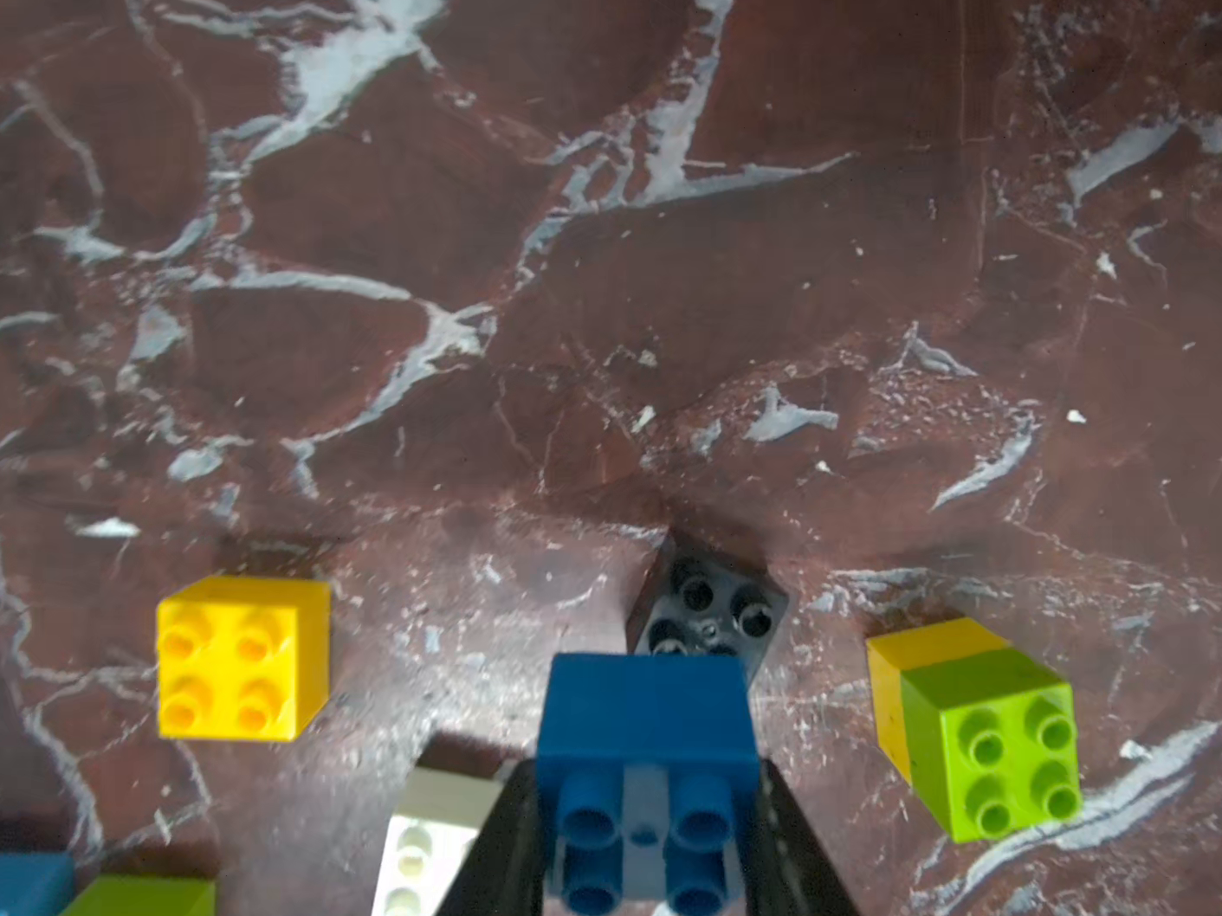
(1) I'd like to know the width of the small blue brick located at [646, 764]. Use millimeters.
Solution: The small blue brick located at [646, 764]: about 31 mm.
